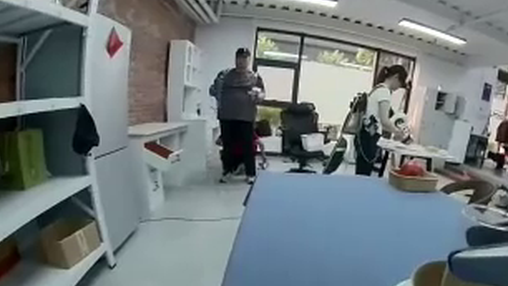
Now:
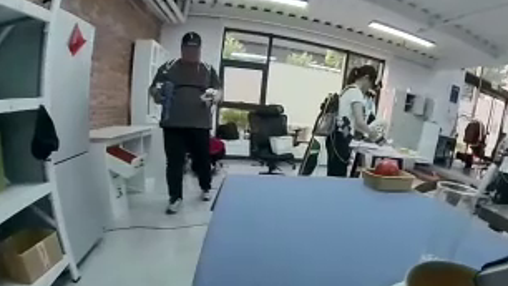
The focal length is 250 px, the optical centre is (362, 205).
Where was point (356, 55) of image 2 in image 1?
[387, 53]
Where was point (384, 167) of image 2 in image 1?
[409, 166]
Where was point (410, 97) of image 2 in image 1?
[442, 95]
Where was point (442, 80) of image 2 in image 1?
[474, 78]
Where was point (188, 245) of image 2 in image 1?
[221, 237]
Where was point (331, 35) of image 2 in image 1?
[361, 34]
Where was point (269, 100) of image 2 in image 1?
[301, 98]
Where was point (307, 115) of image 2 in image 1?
[338, 113]
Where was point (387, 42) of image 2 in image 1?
[418, 39]
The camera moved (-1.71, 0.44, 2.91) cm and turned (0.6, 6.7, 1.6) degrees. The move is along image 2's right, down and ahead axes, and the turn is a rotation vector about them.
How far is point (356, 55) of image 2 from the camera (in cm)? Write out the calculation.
Same point in image 1: (387, 53)
Lens distortion: too large to triangulate
Estimated depth ≈ 501.0 cm
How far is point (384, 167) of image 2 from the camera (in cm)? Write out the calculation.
Same point in image 1: (409, 166)
Lens distortion: small
Corrected for the turn = (409, 166) rotated by (-0.6, -6.7, -1.6) degrees = (378, 168)
Shift in x = 378 - 384 = -6 px, too small to triangulate
Estimated depth ≈ 80.0 cm
